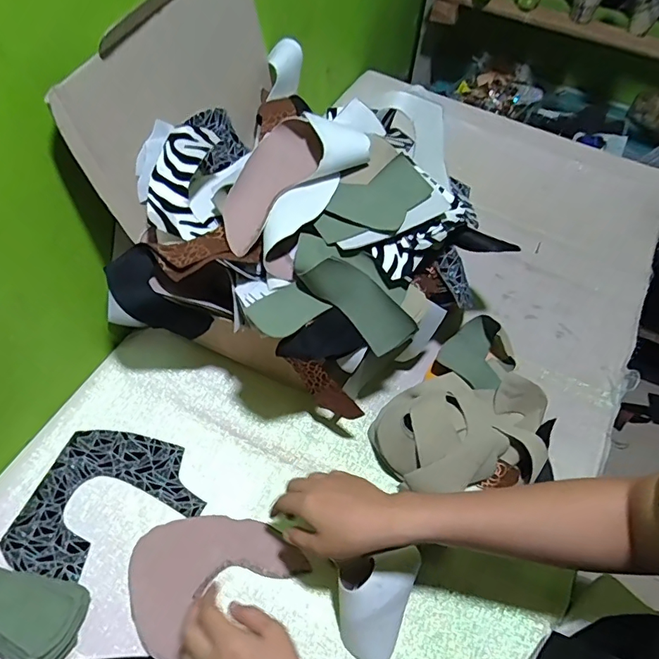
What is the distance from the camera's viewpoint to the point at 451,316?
0.648m

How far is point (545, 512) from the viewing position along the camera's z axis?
0.362 m

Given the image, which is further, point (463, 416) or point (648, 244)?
point (648, 244)

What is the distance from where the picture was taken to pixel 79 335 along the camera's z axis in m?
0.545

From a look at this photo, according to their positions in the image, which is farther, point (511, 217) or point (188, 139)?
point (511, 217)

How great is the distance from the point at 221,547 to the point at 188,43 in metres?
0.529

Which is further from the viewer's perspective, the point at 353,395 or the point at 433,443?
the point at 353,395

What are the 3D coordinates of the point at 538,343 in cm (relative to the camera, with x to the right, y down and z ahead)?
(28.6, 2.2, 64.9)

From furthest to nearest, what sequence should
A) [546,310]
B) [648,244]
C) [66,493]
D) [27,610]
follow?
[648,244]
[546,310]
[66,493]
[27,610]

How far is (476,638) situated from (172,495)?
348 mm

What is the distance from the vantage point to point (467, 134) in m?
0.906

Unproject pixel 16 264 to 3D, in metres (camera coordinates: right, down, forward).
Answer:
(-0.289, -0.058, 0.440)

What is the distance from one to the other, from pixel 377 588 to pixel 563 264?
556mm

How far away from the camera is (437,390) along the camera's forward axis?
0.543 m

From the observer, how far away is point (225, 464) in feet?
1.738

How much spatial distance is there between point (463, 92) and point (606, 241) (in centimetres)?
51.3

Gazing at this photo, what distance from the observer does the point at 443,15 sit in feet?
3.243

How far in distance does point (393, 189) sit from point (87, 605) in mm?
512

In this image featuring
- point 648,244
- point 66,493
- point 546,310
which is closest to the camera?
point 66,493

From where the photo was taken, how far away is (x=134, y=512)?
1.621ft

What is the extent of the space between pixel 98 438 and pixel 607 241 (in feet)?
2.544

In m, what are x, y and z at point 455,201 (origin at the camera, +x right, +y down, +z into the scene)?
(0.136, -0.135, 0.528)

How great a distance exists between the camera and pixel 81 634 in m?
0.429
